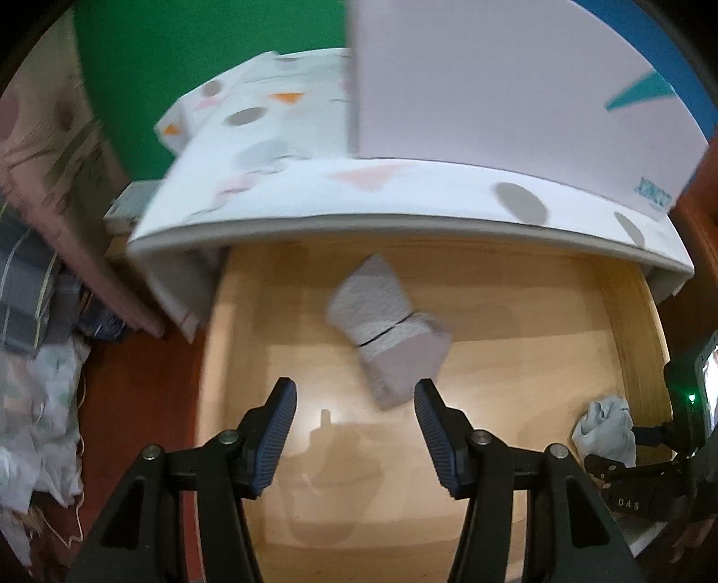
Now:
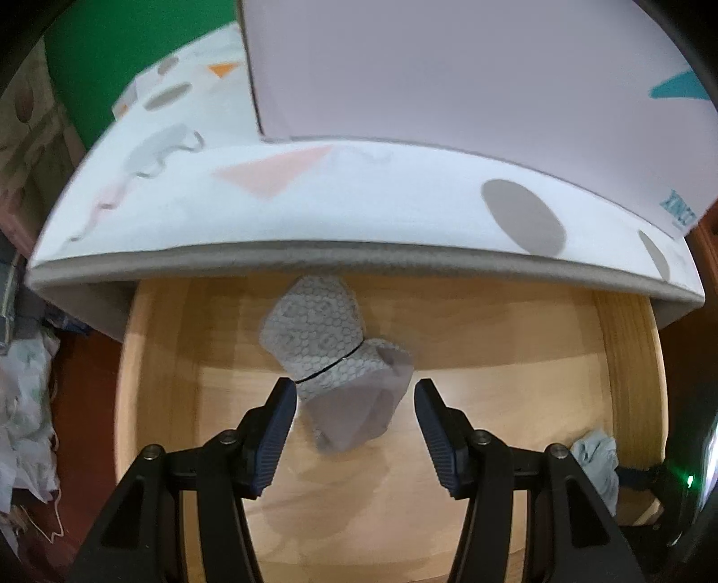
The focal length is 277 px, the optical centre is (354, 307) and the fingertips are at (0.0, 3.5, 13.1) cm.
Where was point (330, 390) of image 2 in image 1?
[389, 349]
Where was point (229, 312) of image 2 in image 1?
[292, 300]
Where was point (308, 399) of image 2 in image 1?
[372, 357]
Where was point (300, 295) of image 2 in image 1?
[363, 276]
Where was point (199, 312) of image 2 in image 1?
[267, 300]
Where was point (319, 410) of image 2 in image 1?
[381, 365]
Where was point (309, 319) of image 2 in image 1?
[371, 293]
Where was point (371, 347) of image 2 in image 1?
[419, 317]
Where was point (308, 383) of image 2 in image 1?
[372, 343]
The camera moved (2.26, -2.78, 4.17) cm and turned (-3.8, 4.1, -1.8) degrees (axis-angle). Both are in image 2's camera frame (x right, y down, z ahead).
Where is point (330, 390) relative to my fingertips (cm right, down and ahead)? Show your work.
Match in image 1: (389, 349)
Lens distortion: small
Corrected for the turn = (389, 349) rotated by (3.8, -4.1, 1.8) degrees = (368, 331)
Parallax in y = 331 - 390 = -59 px
Pixels from centre = 331 - 307 = 24 px
Depth = (focal length * move down - pixels from centre * move ahead) / parallax = (277 * (-2.78) - 24 * 4.17) / (-59) = (-770.06 - 100.08) / (-59) = -870.14 / (-59) = 14.7 cm
Right of the camera: about -1.3 cm
Down from the camera: about 4.6 cm
From the fingertips = (right, down, depth) - fingertips = (-1.3, 4.6, 14.7) - (0.0, 3.5, 13.1) = (-1.3, 1.1, 1.6) cm
If I closed now, would that point be between the fingertips? maybe
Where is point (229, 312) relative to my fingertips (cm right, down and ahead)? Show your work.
Match in image 1: (292, 300)
Lens distortion: too large to triangulate
Estimated depth: about 19.1 cm
Right of the camera: about -9.3 cm
Down from the camera: about 0.3 cm
From the fingertips = (right, down, depth) - fingertips = (-9.3, 0.3, 19.1) - (0.0, 3.5, 13.1) = (-9.3, -3.2, 6.0) cm
If I closed now, would that point be between the fingertips? no
